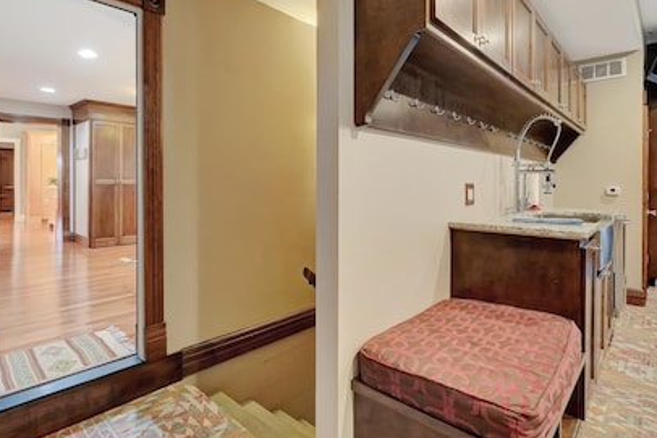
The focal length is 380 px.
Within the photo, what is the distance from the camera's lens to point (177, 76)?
6.93ft

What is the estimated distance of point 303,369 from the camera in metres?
3.08

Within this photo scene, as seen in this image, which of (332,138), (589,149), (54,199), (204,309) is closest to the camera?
(332,138)

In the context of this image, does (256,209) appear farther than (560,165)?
No

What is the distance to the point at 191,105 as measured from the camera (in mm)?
2210

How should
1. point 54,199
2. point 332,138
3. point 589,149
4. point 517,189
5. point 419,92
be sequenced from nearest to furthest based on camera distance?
point 332,138 < point 419,92 < point 517,189 < point 589,149 < point 54,199

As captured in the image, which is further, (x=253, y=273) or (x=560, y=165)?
(x=560, y=165)

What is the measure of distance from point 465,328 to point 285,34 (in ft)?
7.65

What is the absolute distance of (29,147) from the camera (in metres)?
8.18

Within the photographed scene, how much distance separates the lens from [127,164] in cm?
616

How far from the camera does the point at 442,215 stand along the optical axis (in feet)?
6.61

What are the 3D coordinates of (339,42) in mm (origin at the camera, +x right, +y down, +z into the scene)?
(34, -648, 1305)

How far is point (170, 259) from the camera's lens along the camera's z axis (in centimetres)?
221

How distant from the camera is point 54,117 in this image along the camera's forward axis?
5.91 metres

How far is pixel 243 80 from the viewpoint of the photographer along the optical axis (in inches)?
97.2

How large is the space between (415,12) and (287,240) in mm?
2016

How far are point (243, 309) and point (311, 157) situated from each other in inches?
49.7

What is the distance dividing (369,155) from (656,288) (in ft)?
14.3

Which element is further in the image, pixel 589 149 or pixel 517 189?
pixel 589 149

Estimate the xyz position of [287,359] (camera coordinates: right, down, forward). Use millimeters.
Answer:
(-320, 1019, 2941)

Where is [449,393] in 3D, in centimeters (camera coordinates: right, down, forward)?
(37, 53, 125)

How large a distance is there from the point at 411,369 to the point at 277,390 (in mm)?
1775

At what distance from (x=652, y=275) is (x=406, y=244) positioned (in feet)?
12.8
